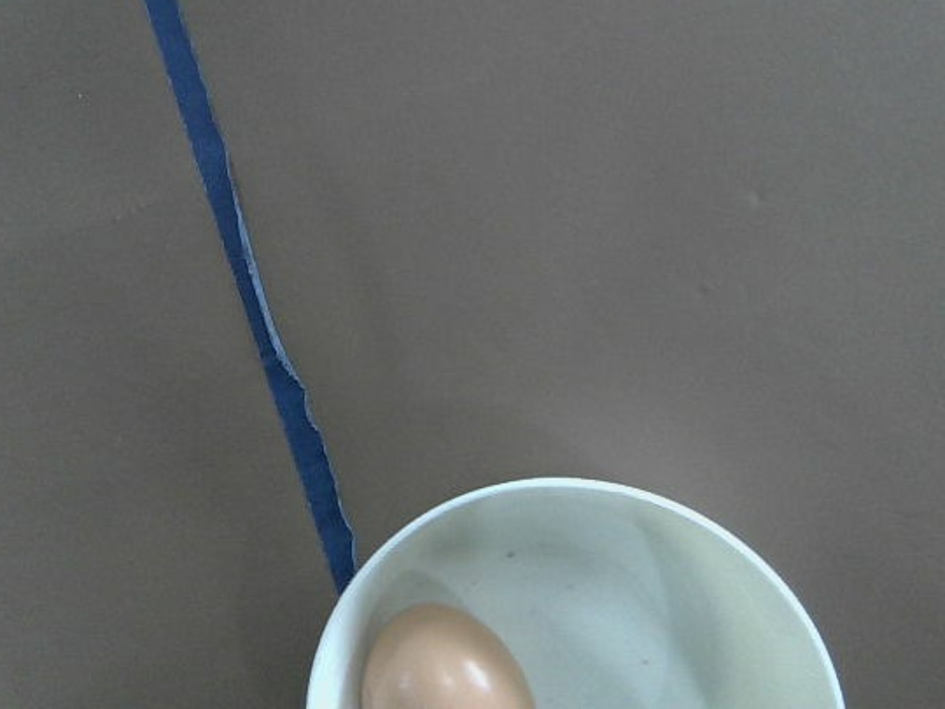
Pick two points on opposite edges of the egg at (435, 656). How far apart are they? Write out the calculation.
True size: about 3.8 cm
Edges: (368, 656), (511, 656)
Apparent size = 511 - 368 = 143 px
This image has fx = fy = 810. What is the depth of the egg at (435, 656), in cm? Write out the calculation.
Distance from the camera = focal length * true size / apparent size = 810 * 3.8 / 143 = 21.5 cm
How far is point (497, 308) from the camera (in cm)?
23.1
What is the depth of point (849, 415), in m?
0.221
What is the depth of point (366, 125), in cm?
23.3
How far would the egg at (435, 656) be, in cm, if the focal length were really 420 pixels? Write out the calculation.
Distance from the camera = focal length * true size / apparent size = 420 * 3.8 / 143 = 11.2 cm
